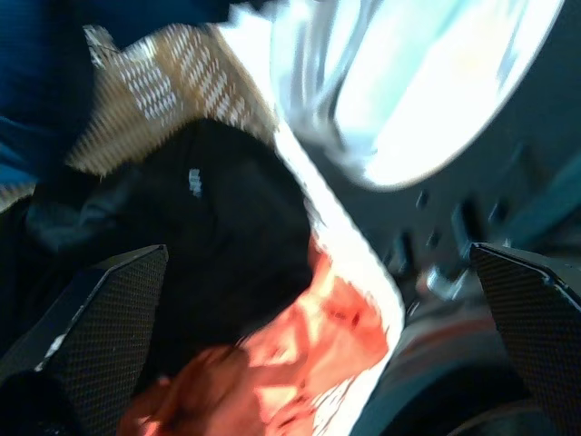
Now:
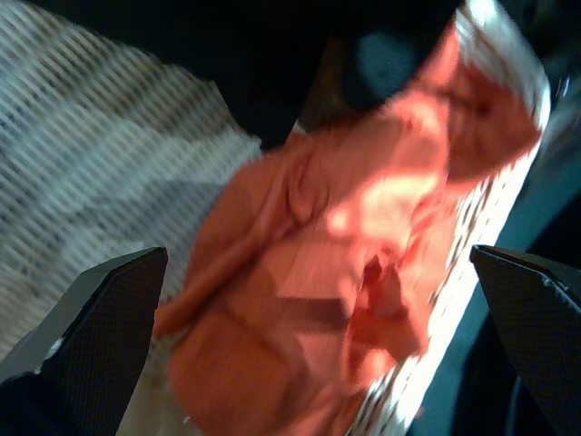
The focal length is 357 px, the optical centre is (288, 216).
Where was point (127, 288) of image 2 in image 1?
on the gripper
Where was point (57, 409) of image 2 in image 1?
on the gripper
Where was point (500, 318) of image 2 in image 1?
on the gripper
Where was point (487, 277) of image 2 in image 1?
on the gripper
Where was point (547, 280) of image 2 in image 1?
on the gripper
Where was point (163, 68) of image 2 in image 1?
hidden
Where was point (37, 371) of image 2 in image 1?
on the gripper
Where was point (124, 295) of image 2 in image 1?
on the gripper
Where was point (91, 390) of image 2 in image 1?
on the gripper
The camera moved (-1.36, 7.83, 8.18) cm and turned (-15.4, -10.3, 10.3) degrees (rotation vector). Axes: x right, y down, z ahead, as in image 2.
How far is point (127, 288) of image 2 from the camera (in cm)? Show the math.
Match in image 1: it moves with the camera, so can't triangulate
Depth ≈ 8.2 cm
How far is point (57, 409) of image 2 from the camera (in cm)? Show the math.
Match in image 1: it moves with the camera, so can't triangulate
Depth ≈ 5.8 cm
